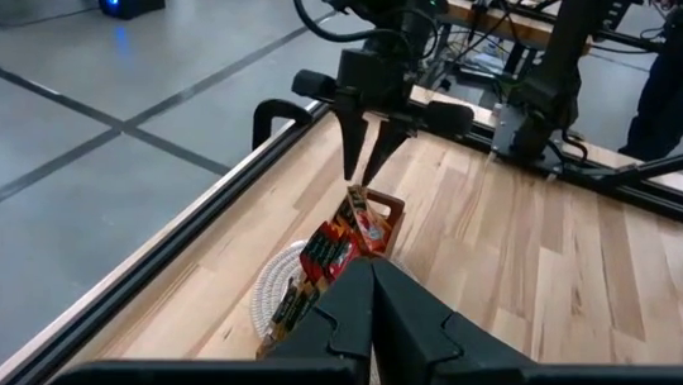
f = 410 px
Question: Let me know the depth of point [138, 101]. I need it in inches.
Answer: 89.6 in

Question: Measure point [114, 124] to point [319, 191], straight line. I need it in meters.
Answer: 1.888 m

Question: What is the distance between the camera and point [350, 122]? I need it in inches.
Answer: 16.9 in

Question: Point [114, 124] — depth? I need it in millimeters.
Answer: 2081 mm

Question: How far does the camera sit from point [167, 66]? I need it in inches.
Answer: 105.1 in

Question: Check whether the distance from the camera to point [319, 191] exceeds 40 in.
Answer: No

